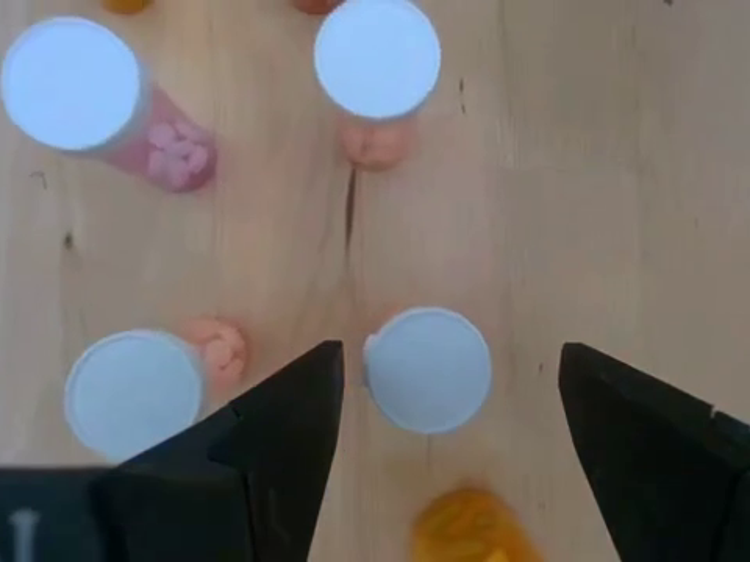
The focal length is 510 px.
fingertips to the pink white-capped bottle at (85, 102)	89 mm.
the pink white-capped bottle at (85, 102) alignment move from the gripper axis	Left 71 mm, then up 54 mm.
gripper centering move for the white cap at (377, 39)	Left 16 mm, then up 65 mm.
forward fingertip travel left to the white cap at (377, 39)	15 mm.
